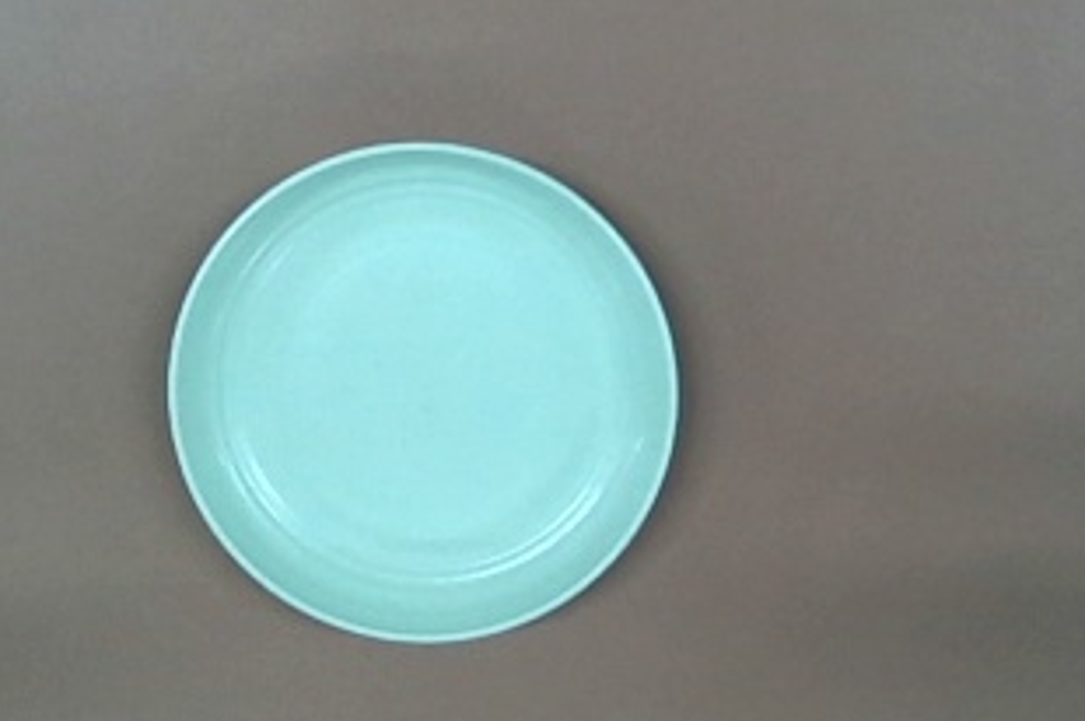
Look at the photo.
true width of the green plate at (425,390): 20 centimetres
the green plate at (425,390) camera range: 55 centimetres
